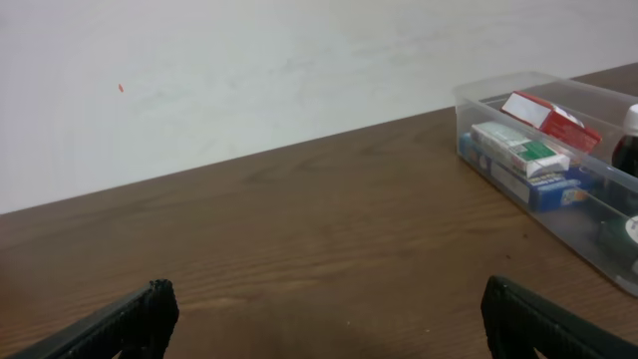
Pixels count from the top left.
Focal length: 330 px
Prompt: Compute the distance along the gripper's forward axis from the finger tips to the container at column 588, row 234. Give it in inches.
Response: 6.7

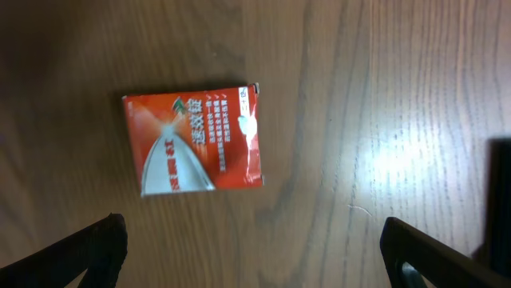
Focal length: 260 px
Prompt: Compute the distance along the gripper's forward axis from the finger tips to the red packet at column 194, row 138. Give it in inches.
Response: 3.3

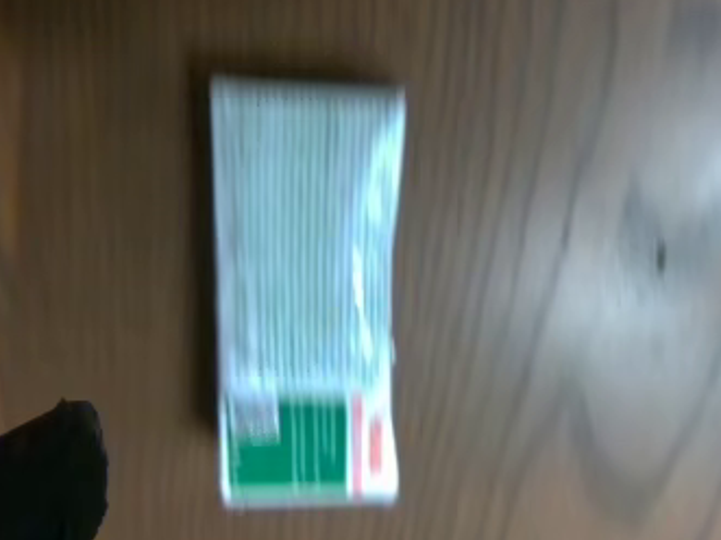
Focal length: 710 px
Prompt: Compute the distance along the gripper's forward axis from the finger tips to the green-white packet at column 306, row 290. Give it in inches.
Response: 3.5

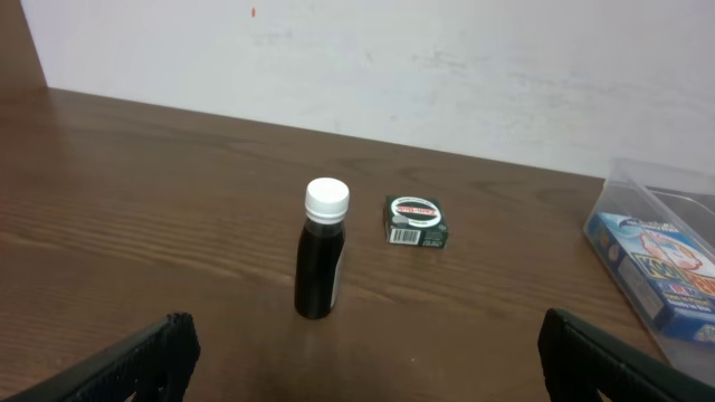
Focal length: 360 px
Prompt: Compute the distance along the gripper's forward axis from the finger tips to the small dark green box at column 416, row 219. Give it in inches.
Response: 10.6

